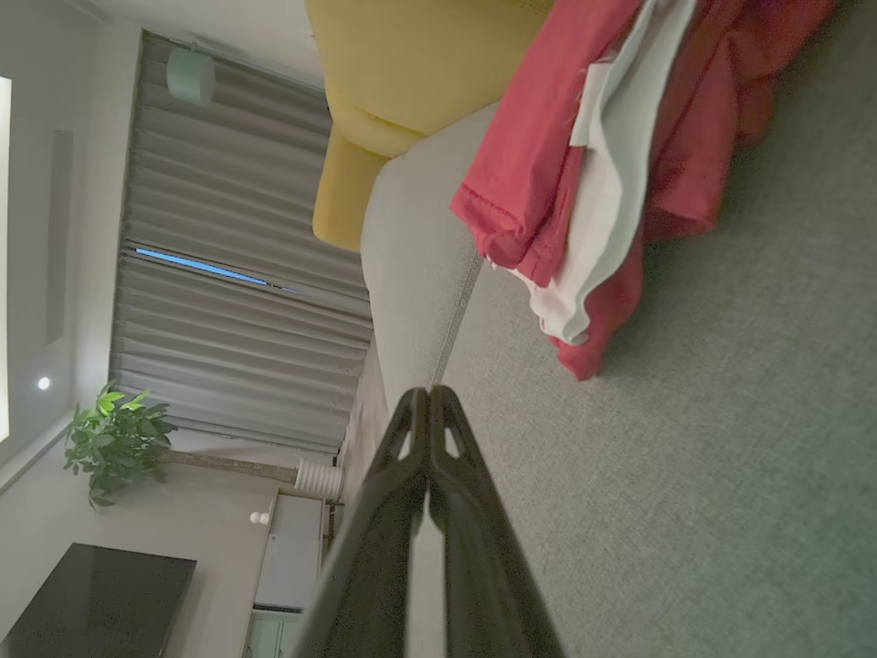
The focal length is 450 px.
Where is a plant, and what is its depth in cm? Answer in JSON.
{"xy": [117, 440], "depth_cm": 294.9}
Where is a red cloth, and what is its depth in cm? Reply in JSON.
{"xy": [746, 37], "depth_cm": 12.4}
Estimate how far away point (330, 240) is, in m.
2.800
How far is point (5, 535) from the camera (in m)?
2.537
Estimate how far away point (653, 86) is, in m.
0.129
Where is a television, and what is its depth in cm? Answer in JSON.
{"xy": [105, 604], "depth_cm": 228.5}
